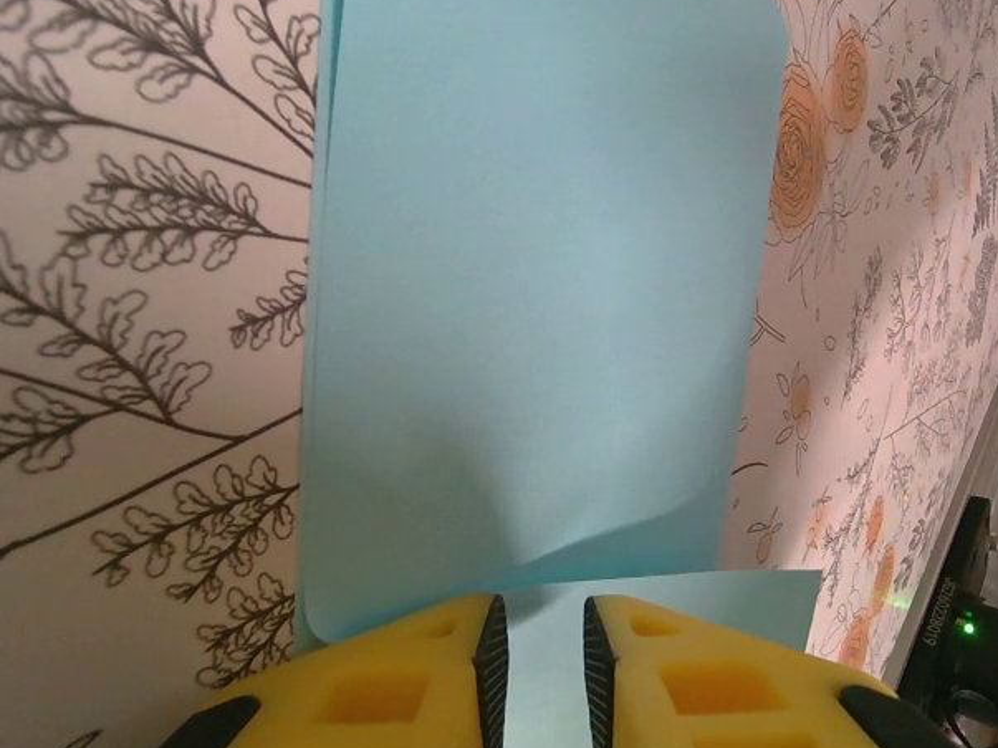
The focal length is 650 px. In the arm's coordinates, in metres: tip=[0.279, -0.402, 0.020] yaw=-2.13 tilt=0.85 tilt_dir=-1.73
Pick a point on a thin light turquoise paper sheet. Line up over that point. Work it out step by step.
Thin light turquoise paper sheet: at (546, 161)
Where the gripper would land: (505, 602)
Gap right in the picture ≈ 0.009 m
Gap up in the picture ≈ 0.067 m
Picture right, in the arm's axes = (cos(yaw), sin(yaw)) = (cos(-2.13), sin(-2.13)) = (-0.531, -0.848)
Picture up, in the arm's axes = (-sin(yaw), cos(yaw)) = (0.848, -0.531)
Move = gap right * picture right + gap up * picture up = 0.009 * (-0.531, -0.848) + 0.067 * (0.848, -0.531) = (0.052, -0.043) m
New position = tip + move = (0.279, -0.402) + (0.052, -0.043) = (0.331, -0.445) m
Length of the move = sqrt(0.052^2 + (-0.043)^2) = 0.067 m
Lined up before moving (within 0.02 m)? 0.067 >= 0.02, so no
